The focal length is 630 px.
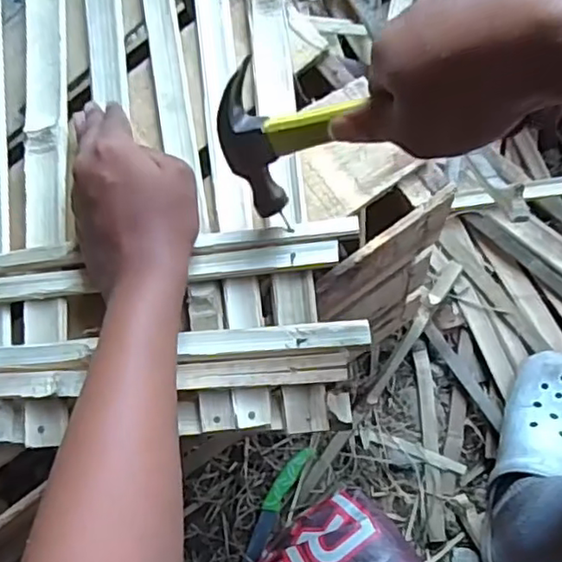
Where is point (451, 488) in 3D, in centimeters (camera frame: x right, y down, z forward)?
(20.8, 25.9, 76.8)

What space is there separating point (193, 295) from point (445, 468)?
0.466 meters

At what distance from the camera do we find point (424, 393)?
0.804 meters

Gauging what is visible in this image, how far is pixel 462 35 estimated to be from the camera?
0.920ft

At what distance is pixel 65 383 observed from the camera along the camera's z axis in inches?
16.73

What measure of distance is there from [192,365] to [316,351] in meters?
0.086

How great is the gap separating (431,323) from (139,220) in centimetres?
49.2

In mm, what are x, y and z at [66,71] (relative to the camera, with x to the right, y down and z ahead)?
(-175, -163, 530)

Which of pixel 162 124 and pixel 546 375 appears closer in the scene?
pixel 162 124

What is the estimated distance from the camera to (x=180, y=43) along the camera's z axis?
1.742 feet

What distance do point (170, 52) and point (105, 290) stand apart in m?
0.210

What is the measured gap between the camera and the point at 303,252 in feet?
1.508

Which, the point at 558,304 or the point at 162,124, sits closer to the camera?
the point at 162,124

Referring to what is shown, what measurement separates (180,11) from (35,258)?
23.1cm

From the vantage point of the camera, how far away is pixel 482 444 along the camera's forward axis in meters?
0.786

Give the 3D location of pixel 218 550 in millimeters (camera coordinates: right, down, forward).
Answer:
(-79, 341, 746)

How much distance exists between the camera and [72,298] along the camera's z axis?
470 mm

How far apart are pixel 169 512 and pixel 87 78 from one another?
14.26 inches

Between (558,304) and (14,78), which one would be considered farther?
(558,304)

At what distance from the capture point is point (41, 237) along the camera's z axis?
0.482m

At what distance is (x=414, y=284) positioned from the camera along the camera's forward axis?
2.104 ft
